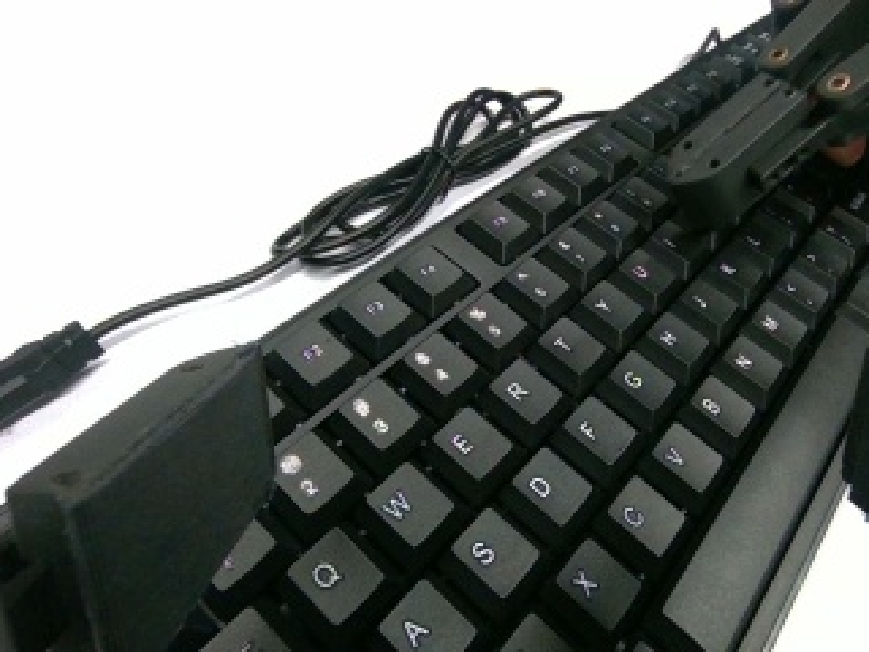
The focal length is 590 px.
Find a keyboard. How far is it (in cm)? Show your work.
Position in the image: (582, 354)
Opposite edges: (352, 280), (833, 502)
Size in pixels = √((833 - 352)² + (502 - 280)²) = 530 px
Real size ≈ 13.1 cm
Depth = focal length × real size / size in pixels = 590 × 13.1 / 530 = 14.6 cm
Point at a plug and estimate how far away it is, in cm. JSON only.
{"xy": [12, 378], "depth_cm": 13.4}
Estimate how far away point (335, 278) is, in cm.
17.8
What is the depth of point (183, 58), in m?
0.236
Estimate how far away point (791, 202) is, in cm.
20.4
